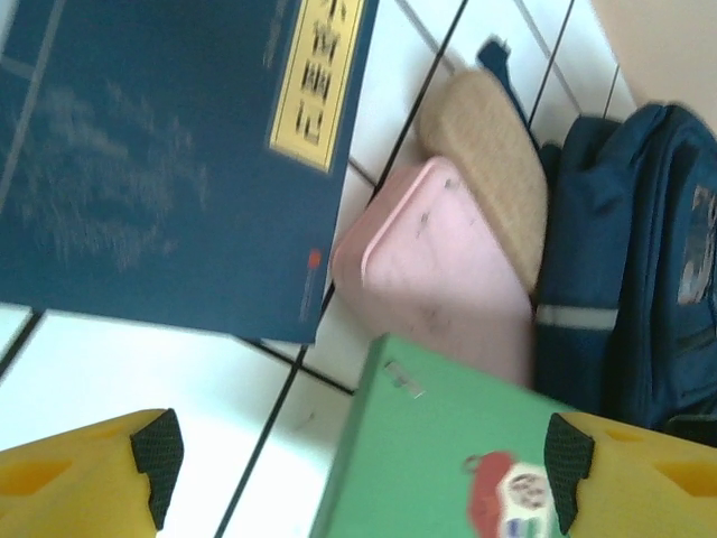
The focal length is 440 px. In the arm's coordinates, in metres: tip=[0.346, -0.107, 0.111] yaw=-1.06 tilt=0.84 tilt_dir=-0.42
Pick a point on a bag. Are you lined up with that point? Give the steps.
Bag: at (421, 268)
Spot straight below the gripper: (183, 359)
Gap right in the picture ≈ 0.101 m
Gap up in the picture ≈ 0.035 m
Picture right, in the arm's axes = (cos(yaw), sin(yaw)) = (cos(-1.06), sin(-1.06)) = (0.489, -0.872)
Picture up, in the arm's axes = (-sin(yaw), cos(yaw)) = (0.872, 0.489)
Move = gap right × picture right + gap up × picture up = 0.101 × (0.489, -0.872) + 0.035 × (0.872, 0.489) = (0.080, -0.071) m
Goal = tip + move = (0.346, -0.107) + (0.080, -0.071) = (0.426, -0.178) m
Distance to move = √(0.080² + (-0.071)²) = 0.107 m
Lined up (within 0.02 m)? 0.107 ≥ 0.02, so no
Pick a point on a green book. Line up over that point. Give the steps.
Green book: at (439, 456)
Spot straight below the gripper: (183, 359)
Gap right in the picture ≈ 0.061 m
Gap up in the picture ≈ -0.031 m
Picture right, in the arm's axes = (cos(yaw), sin(yaw)) = (cos(-1.06), sin(-1.06)) = (0.489, -0.872)
Picture up, in the arm's axes = (-sin(yaw), cos(yaw)) = (0.872, 0.489)
Move = gap right × picture right + gap up × picture up = 0.061 × (0.489, -0.872) + (-0.031) × (0.872, 0.489) = (0.003, -0.068) m
Goal = tip + move = (0.346, -0.107) + (0.003, -0.068) = (0.349, -0.175) m
Distance to move = √(0.003² + (-0.068)²) = 0.068 m
Lined up before the move (within 0.02 m)? 0.068 ≥ 0.02, so no
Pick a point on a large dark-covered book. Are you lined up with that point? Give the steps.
Large dark-covered book: at (175, 131)
Spot straight below the gripper: (183, 359)
Gap right in the picture ≈ -0.007 m
Gap up in the picture ≈ 0.083 m
Picture right, in the arm's axes = (cos(yaw), sin(yaw)) = (cos(-1.06), sin(-1.06)) = (0.489, -0.872)
Picture up, in the arm's axes = (-sin(yaw), cos(yaw)) = (0.872, 0.489)
Move = gap right × picture right + gap up × picture up = -0.007 × (0.489, -0.872) + 0.083 × (0.872, 0.489) = (0.069, 0.047) m
Goal = tip + move = (0.346, -0.107) + (0.069, 0.047) = (0.415, -0.060) m
Distance to move = √(0.069² + 0.047²) = 0.083 m
Lined up (within 0.02 m)? 0.083 ≥ 0.02, so no
